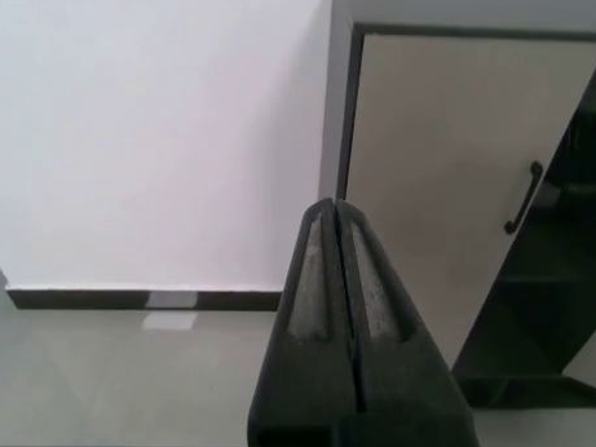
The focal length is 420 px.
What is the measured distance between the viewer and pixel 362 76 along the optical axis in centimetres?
31.2

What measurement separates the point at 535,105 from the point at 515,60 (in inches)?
1.84

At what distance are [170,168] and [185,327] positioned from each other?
1.020ft

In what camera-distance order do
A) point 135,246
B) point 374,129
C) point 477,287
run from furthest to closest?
point 135,246 > point 477,287 > point 374,129

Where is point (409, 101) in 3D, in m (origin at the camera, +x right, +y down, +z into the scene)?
(0.086, -0.094, 0.328)

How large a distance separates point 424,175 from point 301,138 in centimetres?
23.9

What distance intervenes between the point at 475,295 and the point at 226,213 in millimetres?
368

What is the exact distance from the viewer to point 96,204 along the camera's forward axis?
635mm

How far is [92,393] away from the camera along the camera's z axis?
66.1cm

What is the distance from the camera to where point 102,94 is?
531 mm

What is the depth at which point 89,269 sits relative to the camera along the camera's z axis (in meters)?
0.719

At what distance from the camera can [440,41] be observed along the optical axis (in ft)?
0.985

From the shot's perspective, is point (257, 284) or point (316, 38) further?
point (257, 284)

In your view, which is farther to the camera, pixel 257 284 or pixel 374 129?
pixel 257 284

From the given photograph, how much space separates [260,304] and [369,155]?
489 mm

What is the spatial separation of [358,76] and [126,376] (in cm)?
61.1

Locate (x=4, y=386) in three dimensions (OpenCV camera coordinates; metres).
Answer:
(-0.464, 0.259, 0.662)

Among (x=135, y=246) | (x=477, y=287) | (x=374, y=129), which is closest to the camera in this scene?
(x=374, y=129)

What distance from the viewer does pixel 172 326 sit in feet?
2.500

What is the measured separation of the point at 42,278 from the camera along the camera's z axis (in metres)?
0.731

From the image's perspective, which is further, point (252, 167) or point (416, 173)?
point (252, 167)

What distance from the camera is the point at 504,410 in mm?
690

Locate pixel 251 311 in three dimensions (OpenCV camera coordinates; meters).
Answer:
(-0.087, 0.166, 0.793)
